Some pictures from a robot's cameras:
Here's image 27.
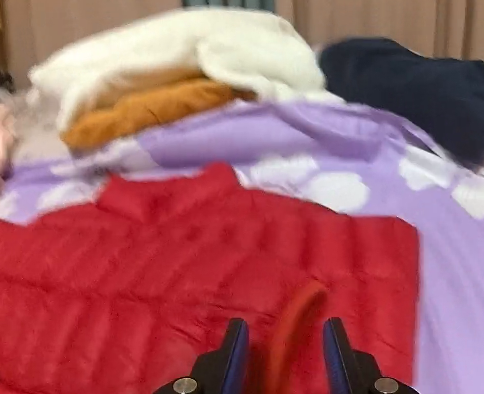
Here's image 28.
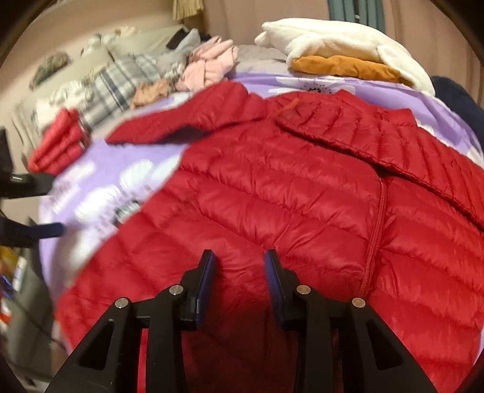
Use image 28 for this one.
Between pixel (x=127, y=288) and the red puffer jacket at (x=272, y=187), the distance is 5.4 in.
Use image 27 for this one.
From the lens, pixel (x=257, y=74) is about 18.3 in away.
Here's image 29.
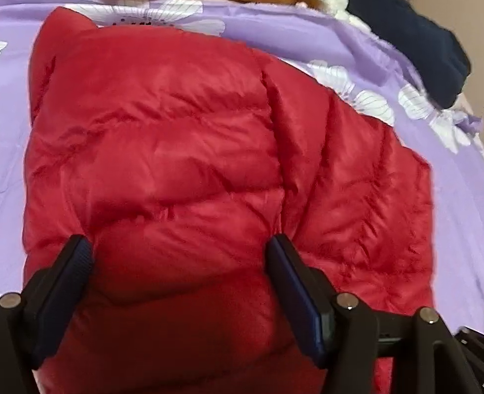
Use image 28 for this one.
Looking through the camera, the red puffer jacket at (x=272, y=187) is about 5.9 in away.
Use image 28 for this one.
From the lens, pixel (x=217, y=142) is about 8.4 in away.
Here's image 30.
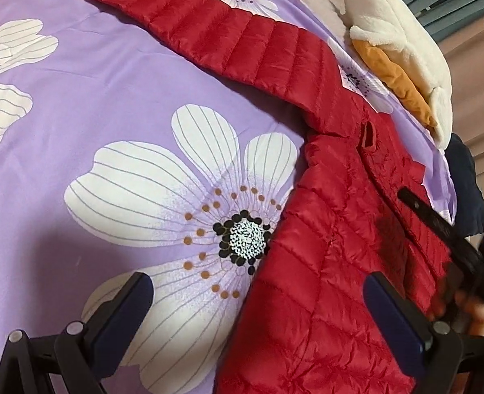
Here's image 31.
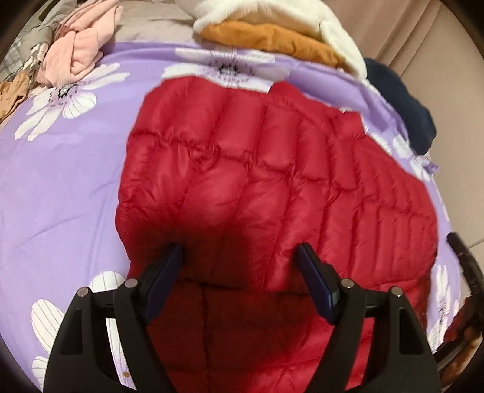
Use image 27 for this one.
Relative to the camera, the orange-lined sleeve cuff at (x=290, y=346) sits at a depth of 5.6 in.
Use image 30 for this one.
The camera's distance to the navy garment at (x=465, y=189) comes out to 21.1 in.
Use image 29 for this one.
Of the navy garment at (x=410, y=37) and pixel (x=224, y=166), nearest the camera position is pixel (x=224, y=166).
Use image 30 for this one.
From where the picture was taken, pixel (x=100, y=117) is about 5.8 in away.
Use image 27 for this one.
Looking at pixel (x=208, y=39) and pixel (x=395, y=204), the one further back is pixel (x=208, y=39).
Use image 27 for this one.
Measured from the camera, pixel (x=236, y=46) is 19.0 in away.
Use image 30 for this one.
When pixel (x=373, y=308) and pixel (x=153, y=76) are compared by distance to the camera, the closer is pixel (x=373, y=308).
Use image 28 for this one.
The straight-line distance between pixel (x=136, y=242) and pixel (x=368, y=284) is 7.0 in.
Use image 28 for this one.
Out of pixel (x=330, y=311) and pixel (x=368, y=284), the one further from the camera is pixel (x=368, y=284).
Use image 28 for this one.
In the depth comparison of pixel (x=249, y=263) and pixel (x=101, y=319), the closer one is pixel (x=101, y=319).
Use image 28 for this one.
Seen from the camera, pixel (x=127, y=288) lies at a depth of 4.3 in.
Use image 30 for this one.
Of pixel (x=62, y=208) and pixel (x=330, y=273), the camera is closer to pixel (x=62, y=208).
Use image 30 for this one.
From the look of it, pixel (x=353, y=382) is 6.6 in from the camera.
